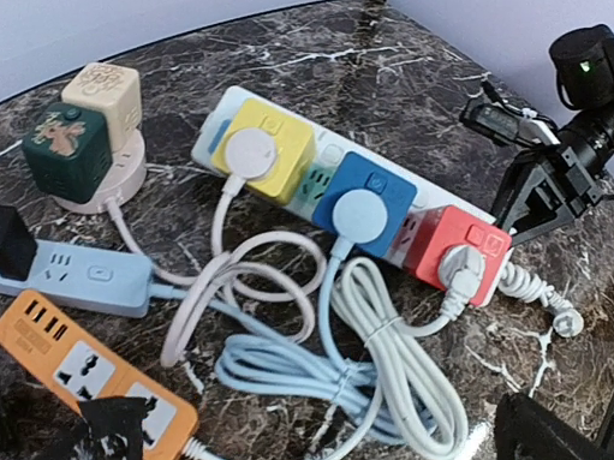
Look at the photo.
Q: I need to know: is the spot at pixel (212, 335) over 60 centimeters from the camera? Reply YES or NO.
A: NO.
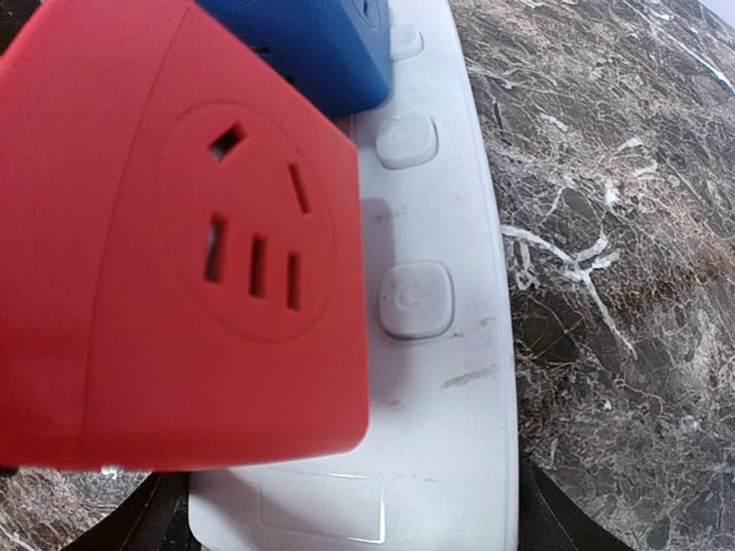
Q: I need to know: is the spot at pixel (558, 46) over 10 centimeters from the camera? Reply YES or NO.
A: YES.
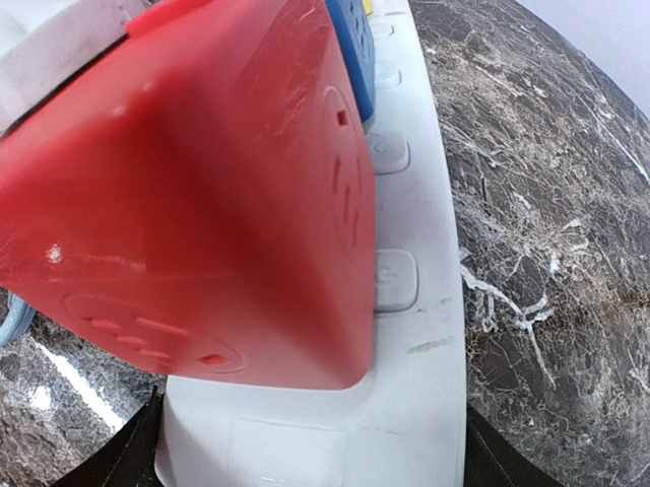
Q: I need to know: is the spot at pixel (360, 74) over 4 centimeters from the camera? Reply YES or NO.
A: YES.
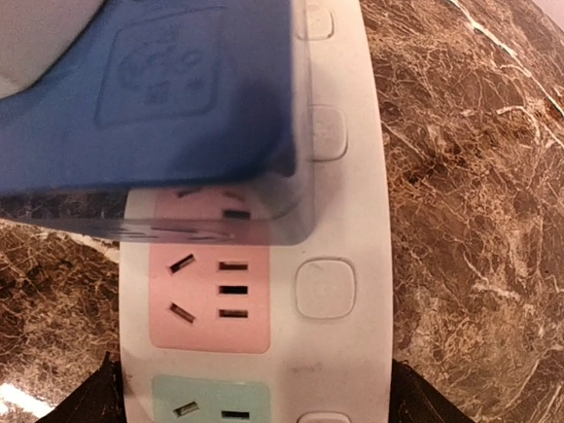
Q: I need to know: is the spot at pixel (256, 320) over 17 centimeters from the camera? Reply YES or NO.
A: NO.
